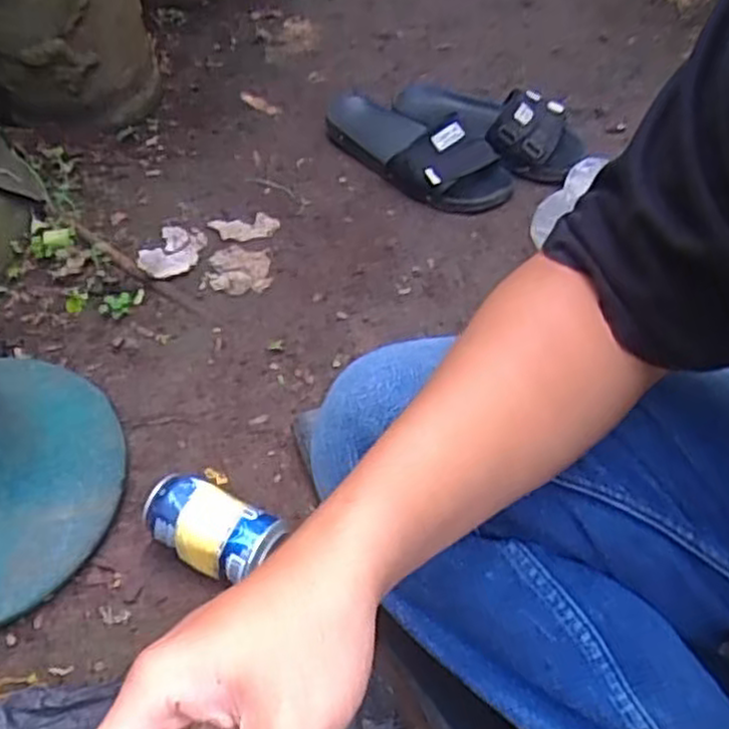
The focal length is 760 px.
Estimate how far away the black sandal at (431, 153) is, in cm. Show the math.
Endpoints: (344, 93), (501, 205)
Real span ~ 24.5 cm
Span in the image = sqrt((501 - 344)**2 + (205 - 93)**2) = 193 px
Depth = focal length * real span / span in the image = 760 * 24.5 / 193 = 96.5 cm
